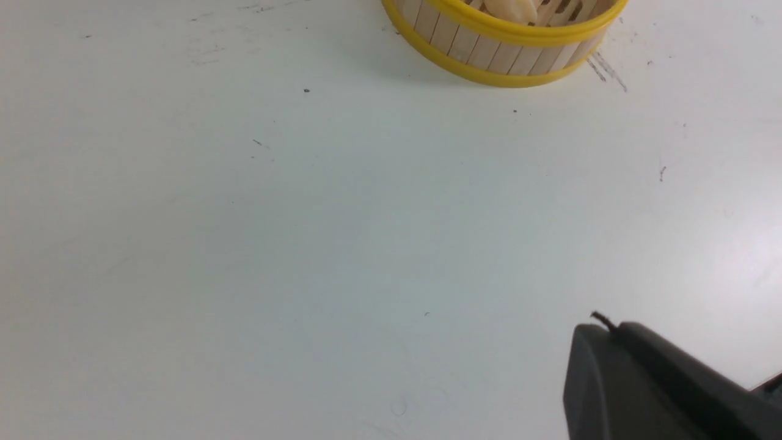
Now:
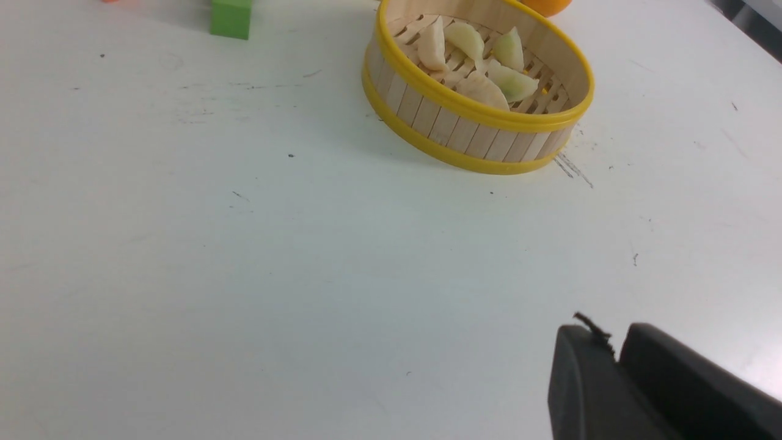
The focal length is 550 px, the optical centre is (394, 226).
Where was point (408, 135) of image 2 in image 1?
[427, 51]
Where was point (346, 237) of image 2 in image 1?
[365, 179]
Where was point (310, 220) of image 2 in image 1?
[330, 164]
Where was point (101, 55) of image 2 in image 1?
out of view
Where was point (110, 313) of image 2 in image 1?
[157, 278]
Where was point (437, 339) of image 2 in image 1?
[453, 278]
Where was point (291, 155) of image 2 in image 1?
[305, 90]
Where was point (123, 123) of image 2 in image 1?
[138, 72]
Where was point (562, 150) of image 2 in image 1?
[597, 48]
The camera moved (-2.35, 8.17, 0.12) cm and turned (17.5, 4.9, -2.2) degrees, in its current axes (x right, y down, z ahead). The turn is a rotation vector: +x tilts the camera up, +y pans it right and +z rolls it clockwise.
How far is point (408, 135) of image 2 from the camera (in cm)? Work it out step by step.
Match in image 1: (427, 51)
Lens distortion: small
With the camera's turn undone = (427, 51) rotated by (-17.5, -4.9, 2.2) degrees = (382, 225)
Shift in y = 225 - 135 = 90 px
Pixels from centre = 225 - 226 = -1 px
Depth = (focal length * move down - pixels from centre * move ahead) / shift = (550 * 8.17 - (-1) * 0.12) / 90 = (4493.5 - (-0.12)) / 90 = 4493.62 / 90 = 49.9 cm
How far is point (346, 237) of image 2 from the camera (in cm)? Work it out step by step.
Match in image 1: (365, 179)
Lens distortion: small
With the camera's turn undone = (365, 179) rotated by (-17.5, -4.9, 2.2) degrees = (315, 347)
Shift in y = 347 - 237 = 110 px
Pixels from centre = 347 - 226 = 121 px
Depth = (focal length * move down - pixels from centre * move ahead) / shift = (550 * 8.17 - 121 * 0.12) / 110 = (4493.5 - 14.52) / 110 = 4478.98 / 110 = 40.7 cm
